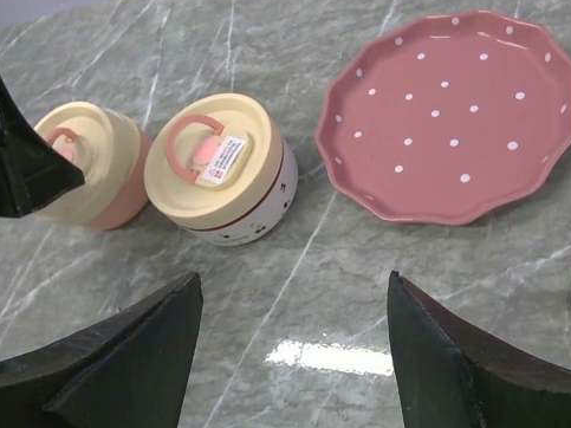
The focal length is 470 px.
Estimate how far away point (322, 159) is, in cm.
40.5
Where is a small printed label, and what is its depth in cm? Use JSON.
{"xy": [216, 172], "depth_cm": 35.4}
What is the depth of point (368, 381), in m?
0.315
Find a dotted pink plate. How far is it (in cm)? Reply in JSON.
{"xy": [449, 118], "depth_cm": 36.4}
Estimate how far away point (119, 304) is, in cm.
42.3
